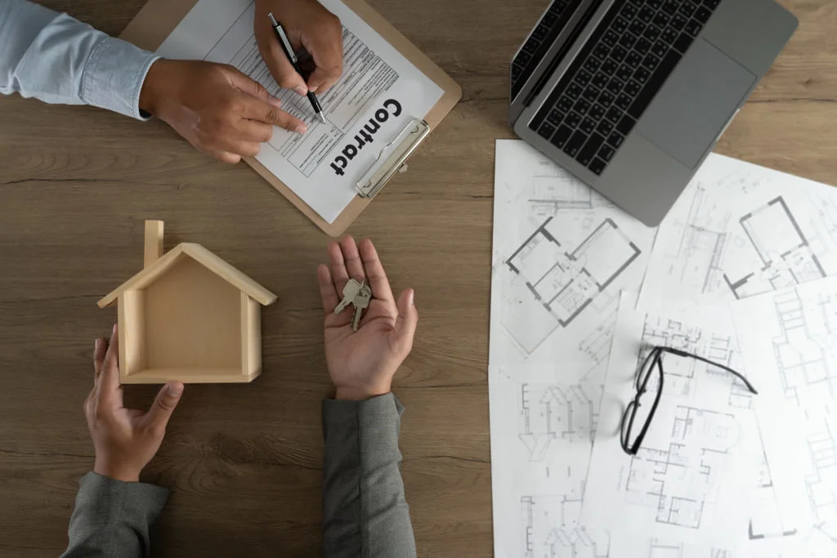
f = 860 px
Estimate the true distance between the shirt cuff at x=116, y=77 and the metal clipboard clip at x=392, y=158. approximately 12.6 inches
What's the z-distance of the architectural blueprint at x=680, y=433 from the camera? approximately 39.4 inches
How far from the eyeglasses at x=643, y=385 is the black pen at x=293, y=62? approximately 21.3 inches
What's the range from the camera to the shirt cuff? approximately 38.0 inches
